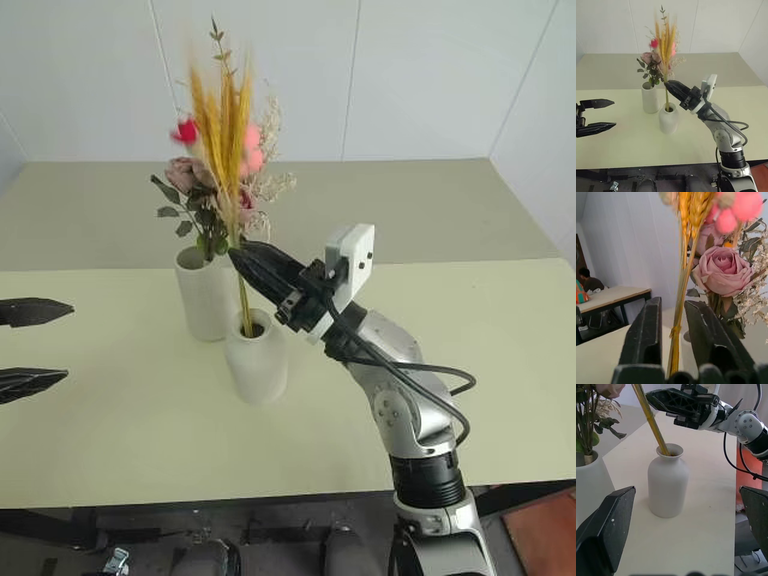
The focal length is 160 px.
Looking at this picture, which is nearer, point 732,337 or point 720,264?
point 732,337

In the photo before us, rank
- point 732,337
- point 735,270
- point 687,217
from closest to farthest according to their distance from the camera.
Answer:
1. point 732,337
2. point 687,217
3. point 735,270

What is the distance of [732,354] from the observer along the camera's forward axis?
0.06 m

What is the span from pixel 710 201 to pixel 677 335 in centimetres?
8.8

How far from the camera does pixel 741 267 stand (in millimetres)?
150

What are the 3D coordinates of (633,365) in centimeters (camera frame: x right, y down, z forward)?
(-1.3, 2.6, 5.2)

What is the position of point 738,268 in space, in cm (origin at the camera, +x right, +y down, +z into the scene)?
(6.2, -1.8, 15.0)

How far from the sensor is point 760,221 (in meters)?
0.15

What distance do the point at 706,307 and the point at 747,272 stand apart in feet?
0.28

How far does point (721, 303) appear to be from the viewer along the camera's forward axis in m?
0.16

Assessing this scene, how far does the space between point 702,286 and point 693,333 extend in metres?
0.08

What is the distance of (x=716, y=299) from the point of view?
164 mm

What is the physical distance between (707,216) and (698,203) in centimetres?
2.9

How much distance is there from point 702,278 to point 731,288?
28mm

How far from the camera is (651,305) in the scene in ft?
0.27

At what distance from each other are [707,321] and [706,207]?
0.07 metres

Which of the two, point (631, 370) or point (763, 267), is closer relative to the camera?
point (631, 370)

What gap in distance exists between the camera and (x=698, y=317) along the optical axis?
0.08 meters

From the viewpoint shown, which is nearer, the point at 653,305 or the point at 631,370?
the point at 631,370

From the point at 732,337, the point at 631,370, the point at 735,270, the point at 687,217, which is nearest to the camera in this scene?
the point at 631,370

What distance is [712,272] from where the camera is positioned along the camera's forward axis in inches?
6.04

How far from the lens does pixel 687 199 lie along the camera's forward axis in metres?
0.10

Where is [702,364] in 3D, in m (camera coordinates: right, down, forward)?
(0.014, 0.035, 0.074)
